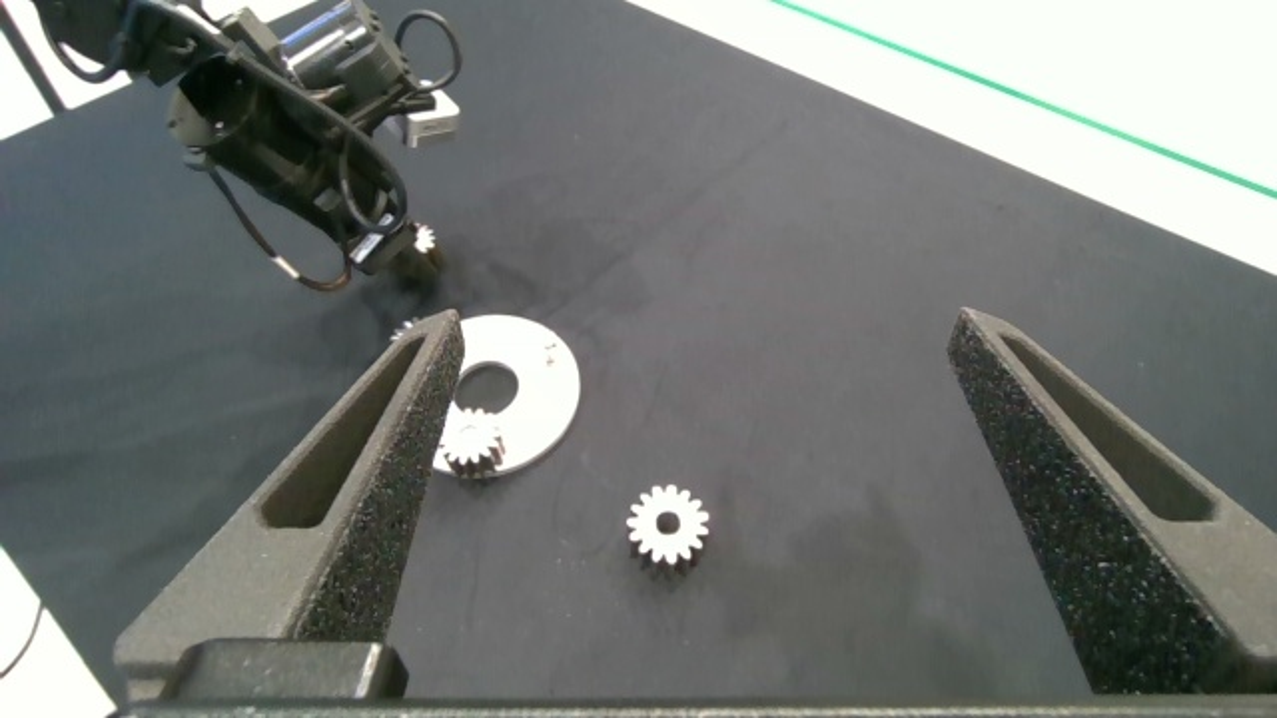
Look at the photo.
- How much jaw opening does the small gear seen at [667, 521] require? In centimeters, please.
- About 4.8 cm
